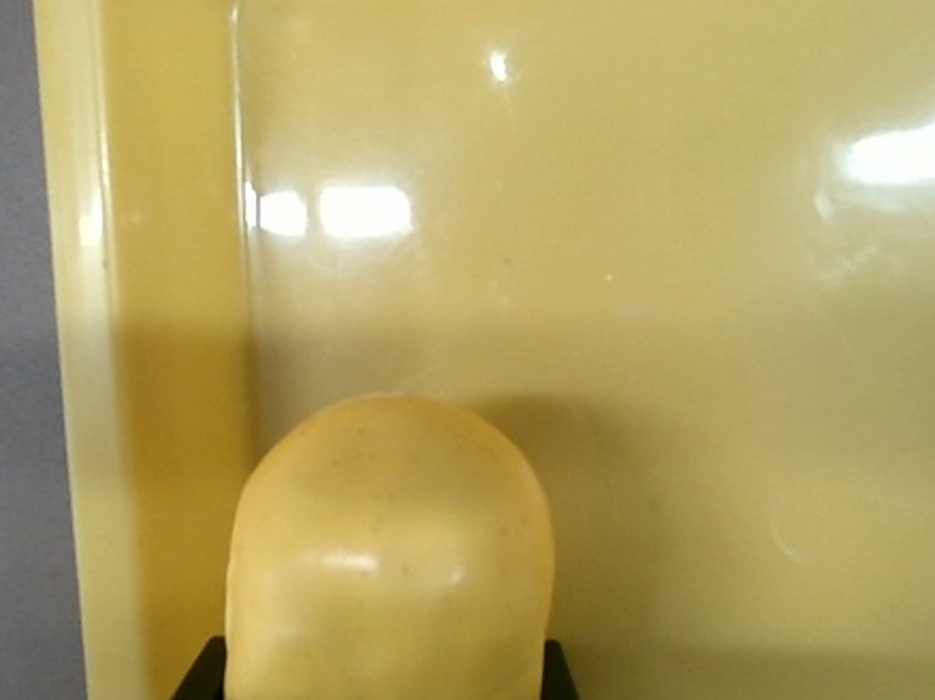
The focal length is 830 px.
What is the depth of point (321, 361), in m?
0.182
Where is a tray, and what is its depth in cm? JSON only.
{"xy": [709, 308], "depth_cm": 15.8}
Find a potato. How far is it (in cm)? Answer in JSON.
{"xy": [391, 590], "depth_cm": 11.5}
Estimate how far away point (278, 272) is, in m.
0.182
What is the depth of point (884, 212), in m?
0.148
